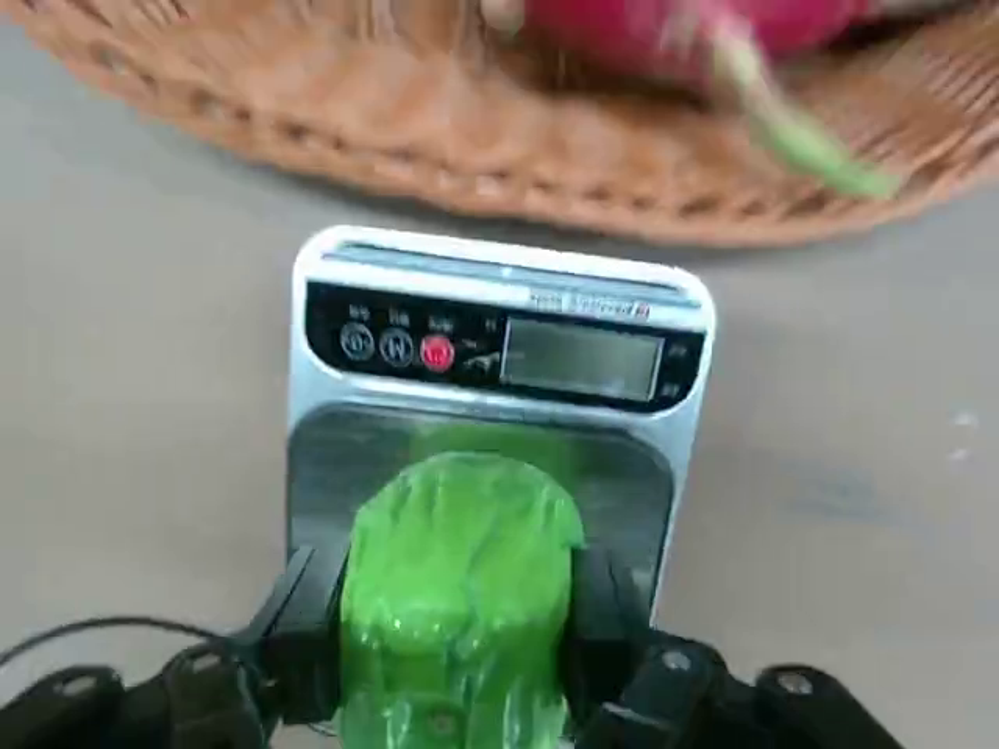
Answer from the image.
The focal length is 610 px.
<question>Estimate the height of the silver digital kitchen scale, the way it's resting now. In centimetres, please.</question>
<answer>2.9 centimeters</answer>
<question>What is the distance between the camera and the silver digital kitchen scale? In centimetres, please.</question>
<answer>21.1 centimeters</answer>
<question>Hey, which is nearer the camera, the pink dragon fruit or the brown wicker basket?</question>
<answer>the pink dragon fruit</answer>
